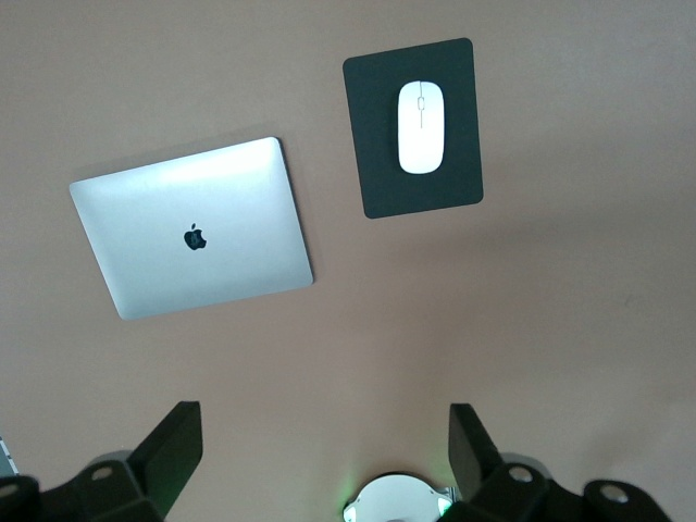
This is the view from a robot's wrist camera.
Query: After flipping this image so left swaps with right, is the silver laptop on the left or right?
Result: right
Query: If the image is given a quarter turn counterclockwise, would the mouse end up above or below the silver laptop?
Result: above
Query: If the mouse and the silver laptop were each laid flat in a case, which would need the longer case, the mouse or the silver laptop?
Result: the silver laptop
Query: Suppose the length of the silver laptop minus the length of the mouse came out below zero. Must something have gone wrong?
Result: yes
